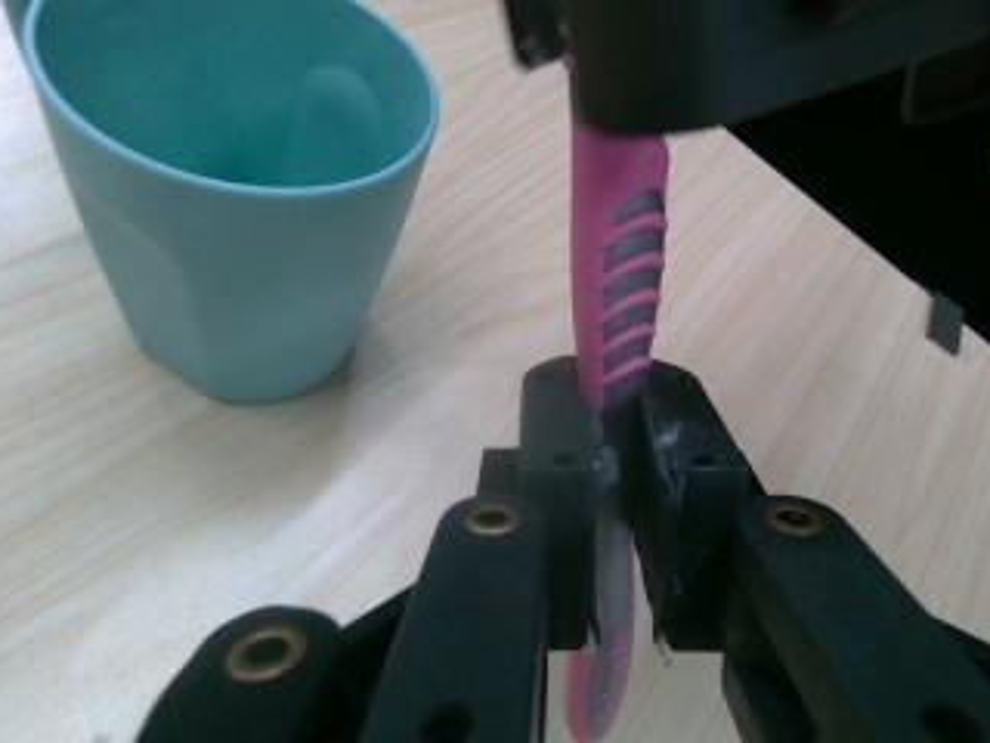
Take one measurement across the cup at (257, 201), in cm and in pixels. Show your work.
Real size ≈ 7.7 cm
Opposite edges: (72, 201), (413, 201)
Size in pixels = 413 - 72 = 341 px
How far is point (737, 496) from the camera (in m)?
0.075
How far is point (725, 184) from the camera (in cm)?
38.6
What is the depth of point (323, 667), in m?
0.054
